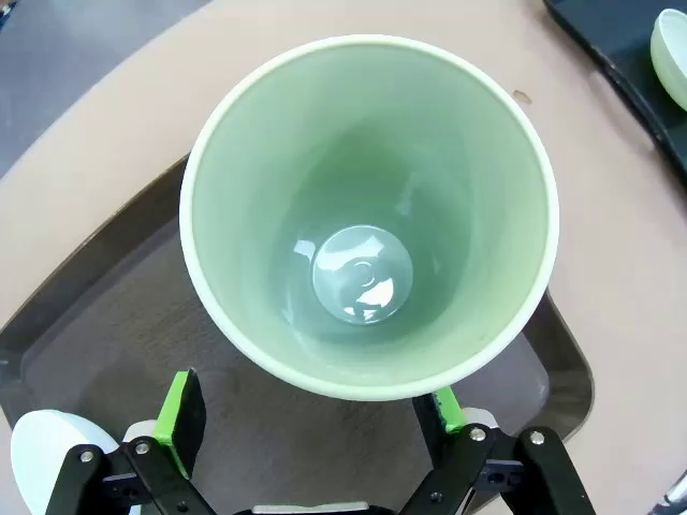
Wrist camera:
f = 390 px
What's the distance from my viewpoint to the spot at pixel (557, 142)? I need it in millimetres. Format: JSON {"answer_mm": 252}
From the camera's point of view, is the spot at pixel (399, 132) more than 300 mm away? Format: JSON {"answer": false}
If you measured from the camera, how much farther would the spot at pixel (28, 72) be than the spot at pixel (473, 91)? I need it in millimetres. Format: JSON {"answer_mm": 208}
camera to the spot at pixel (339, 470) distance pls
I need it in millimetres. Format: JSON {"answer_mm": 230}
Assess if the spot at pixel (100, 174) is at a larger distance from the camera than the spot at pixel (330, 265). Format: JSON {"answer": true}
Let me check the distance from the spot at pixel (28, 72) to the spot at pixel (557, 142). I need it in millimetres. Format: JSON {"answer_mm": 531}
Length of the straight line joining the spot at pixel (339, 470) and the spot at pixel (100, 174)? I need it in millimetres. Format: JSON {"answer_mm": 287}
